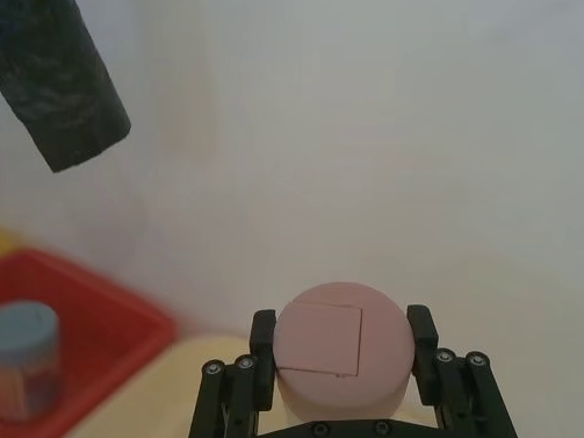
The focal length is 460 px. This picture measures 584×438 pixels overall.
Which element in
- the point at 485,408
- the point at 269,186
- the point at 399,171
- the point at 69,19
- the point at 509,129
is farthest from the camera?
the point at 269,186

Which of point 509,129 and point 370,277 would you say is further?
point 370,277

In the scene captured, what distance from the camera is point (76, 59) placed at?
224 mm

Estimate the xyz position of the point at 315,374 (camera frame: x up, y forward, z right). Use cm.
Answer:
(-5.0, 14.7, 0.8)

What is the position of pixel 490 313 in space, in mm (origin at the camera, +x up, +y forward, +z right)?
(-62, 288, 130)

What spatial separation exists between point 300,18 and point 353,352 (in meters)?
0.216

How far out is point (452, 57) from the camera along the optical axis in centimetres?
25.7

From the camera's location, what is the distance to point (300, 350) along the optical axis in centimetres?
15.2

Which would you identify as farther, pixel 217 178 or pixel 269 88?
pixel 217 178

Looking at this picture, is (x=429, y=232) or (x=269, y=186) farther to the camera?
(x=269, y=186)

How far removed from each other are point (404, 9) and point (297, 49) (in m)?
0.070

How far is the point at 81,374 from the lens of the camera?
1.268 feet

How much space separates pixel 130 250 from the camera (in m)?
0.418

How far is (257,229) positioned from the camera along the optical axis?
35.2cm

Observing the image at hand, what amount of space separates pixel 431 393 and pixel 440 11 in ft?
0.684

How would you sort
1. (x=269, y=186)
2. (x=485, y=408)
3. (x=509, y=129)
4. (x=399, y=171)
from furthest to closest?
(x=269, y=186)
(x=399, y=171)
(x=509, y=129)
(x=485, y=408)

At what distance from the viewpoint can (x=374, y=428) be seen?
0.355 feet

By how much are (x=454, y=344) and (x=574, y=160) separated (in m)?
0.142

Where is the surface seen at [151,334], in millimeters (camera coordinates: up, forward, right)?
(-96, 385, -116)

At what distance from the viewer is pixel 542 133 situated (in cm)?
24.8

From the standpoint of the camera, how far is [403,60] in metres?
0.269

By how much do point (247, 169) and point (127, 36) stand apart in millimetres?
131

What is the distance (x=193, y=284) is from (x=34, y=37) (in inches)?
9.27
